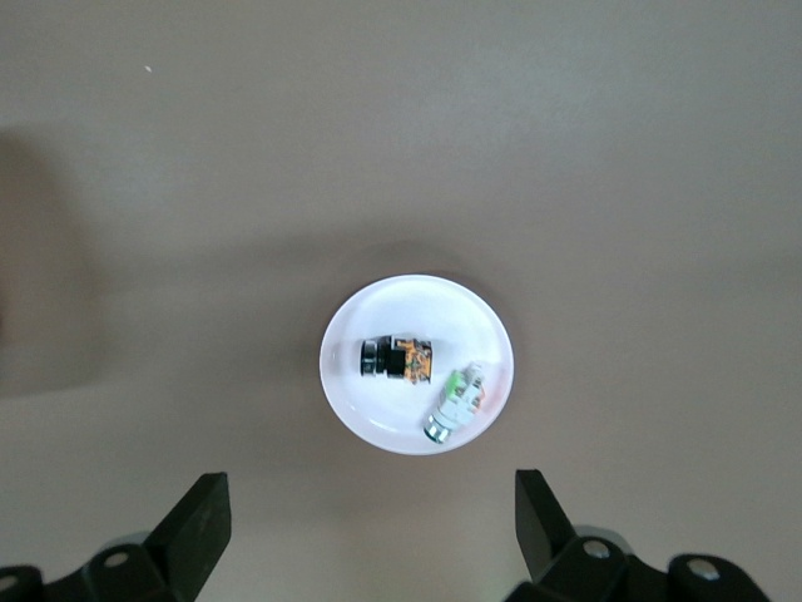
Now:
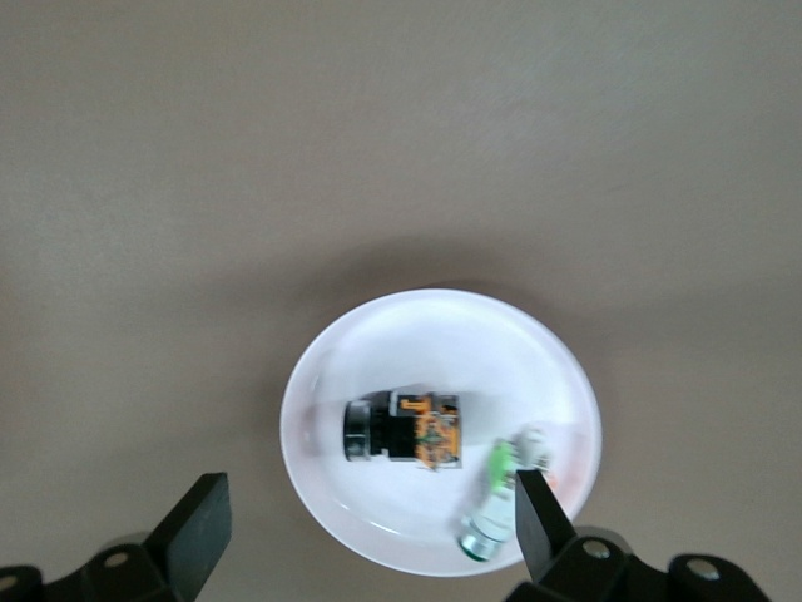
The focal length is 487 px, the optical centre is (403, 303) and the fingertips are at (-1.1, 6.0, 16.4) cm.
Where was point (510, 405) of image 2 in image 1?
[463, 349]
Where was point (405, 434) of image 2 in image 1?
[399, 361]
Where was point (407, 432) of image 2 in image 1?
[400, 359]
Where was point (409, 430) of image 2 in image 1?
[402, 358]
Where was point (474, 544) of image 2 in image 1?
[435, 432]
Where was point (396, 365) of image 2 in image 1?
[395, 320]
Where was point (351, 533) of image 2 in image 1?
[357, 426]
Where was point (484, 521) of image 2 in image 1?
[441, 416]
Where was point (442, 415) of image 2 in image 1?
[422, 350]
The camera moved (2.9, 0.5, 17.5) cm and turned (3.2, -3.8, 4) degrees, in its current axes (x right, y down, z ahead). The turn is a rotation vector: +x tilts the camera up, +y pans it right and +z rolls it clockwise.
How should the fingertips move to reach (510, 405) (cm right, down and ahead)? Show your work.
Same point in image 1: (463, 349)
Lens distortion: small
With the camera's turn undone = (463, 349) rotated by (-3.2, 3.8, -4) degrees = (501, 372)
Shift in y = 372 − 405 = -33 px
Pixels from centre = 372 − 303 = 69 px
Depth = (focal length × move down − pixels from centre × move ahead) ÷ shift = (487 × 0.5 − 69 × 17.5) ÷ (-33) = (243.5 − 1207.5) ÷ (-33) = -964 ÷ (-33) = 29.2 cm
Right of the camera = (x − centre x) × depth ÷ focal length = (510 − 403) × 29.2 ÷ 487 = 6.4 cm
Down from the camera = (y − centre y) × depth ÷ focal length = (405 − 303) × 29.2 ÷ 487 = 6.1 cm
Offset = (right, down, depth) − fingertips = (6.4, 6.1, 29.2) − (-1.1, 6.0, 16.4) = (7.5, 0.1, 12.8) cm
Between the fingers? no
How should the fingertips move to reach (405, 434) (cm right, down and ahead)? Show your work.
Same point in image 1: (399, 361)
Lens distortion: small
With the camera's turn undone = (399, 361) rotated by (-3.2, 3.8, -4) degrees = (436, 388)
Shift in y = 388 − 434 = -46 px
Pixels from centre = 388 − 303 = 85 px
Depth = (focal length × move down − pixels from centre × move ahead) ÷ shift = (487 × 0.5 − 85 × 17.5) ÷ (-46) = (243.5 − 1487.5) ÷ (-46) = -1244 ÷ (-46) = 27.0 cm
Right of the camera = (x − centre x) × depth ÷ focal length = (405 − 403) × 27.0 ÷ 487 = 0.1 cm
Down from the camera = (y − centre y) × depth ÷ focal length = (434 − 303) × 27.0 ÷ 487 = 7.3 cm
Offset = (right, down, depth) − fingertips = (0.1, 7.3, 27.0) − (-1.1, 6.0, 16.4) = (1.2, 1.3, 10.6) cm
Between the fingers? no
